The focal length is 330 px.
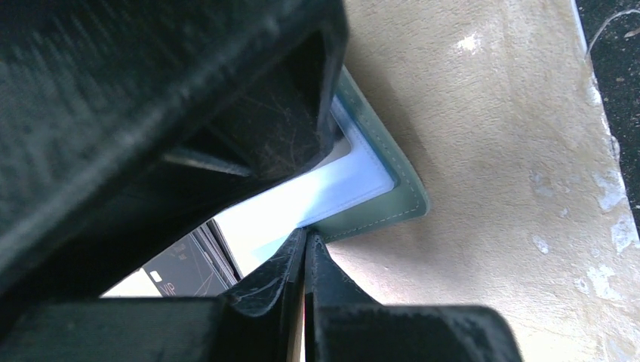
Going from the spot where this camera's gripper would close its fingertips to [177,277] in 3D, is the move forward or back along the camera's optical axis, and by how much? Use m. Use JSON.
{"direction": "forward", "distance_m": 0.070}

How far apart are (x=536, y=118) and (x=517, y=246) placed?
0.145ft

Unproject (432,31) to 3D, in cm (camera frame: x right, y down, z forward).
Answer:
(3.2, -4.5, 9.5)

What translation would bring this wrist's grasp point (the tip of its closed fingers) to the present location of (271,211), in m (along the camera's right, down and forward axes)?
(-0.017, -0.011, 0.004)

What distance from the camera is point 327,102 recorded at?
0.066 metres

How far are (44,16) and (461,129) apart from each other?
0.330 feet

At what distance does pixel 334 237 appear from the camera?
14.3cm

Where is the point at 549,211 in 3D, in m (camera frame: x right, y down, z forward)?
(0.070, 0.009, 0.100)

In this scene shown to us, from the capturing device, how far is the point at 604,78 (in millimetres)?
81

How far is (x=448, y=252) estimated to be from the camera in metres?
0.123

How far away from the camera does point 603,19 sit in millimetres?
77

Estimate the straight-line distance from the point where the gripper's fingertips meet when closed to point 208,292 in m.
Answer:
0.098

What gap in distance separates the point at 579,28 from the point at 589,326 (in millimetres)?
95

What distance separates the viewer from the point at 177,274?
217 mm

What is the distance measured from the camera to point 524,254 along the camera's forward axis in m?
0.109

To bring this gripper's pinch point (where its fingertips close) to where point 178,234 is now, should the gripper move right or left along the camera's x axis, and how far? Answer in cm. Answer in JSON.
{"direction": "left", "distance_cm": 2.4}

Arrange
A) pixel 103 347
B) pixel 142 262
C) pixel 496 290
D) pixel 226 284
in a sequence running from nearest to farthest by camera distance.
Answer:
pixel 103 347, pixel 142 262, pixel 496 290, pixel 226 284

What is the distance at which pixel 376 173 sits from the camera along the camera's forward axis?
119 millimetres

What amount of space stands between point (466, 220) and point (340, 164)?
0.050m

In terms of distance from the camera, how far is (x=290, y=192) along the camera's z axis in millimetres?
141

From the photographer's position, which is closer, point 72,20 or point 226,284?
point 72,20

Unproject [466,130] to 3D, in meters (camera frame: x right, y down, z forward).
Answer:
(0.045, -0.017, 0.102)

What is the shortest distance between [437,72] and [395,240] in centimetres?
6.6

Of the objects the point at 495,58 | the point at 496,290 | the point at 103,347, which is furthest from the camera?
the point at 496,290

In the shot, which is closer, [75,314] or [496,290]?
[75,314]

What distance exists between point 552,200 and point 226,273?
6.51 inches

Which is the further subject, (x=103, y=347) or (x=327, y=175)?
(x=327, y=175)
